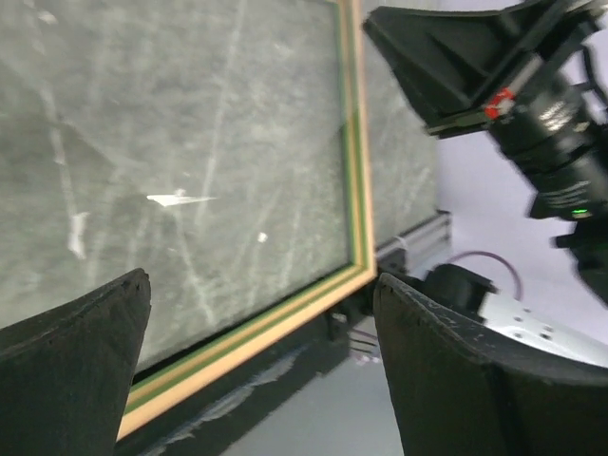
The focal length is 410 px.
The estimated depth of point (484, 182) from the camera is 73.0 centimeters.
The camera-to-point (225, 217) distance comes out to 36.6 centimeters.
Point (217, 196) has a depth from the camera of 35.5 centimeters.
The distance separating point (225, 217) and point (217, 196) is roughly 2.2 centimeters.
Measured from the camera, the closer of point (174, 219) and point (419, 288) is point (174, 219).
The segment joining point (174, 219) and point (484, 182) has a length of 58.6 centimeters.
